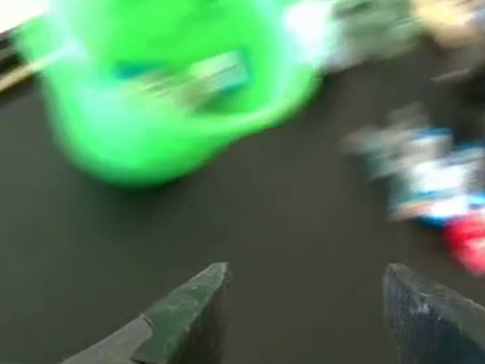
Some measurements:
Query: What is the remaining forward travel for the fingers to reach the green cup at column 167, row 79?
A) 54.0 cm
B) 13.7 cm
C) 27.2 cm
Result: C
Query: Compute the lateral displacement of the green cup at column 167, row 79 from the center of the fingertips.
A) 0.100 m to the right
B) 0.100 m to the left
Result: B
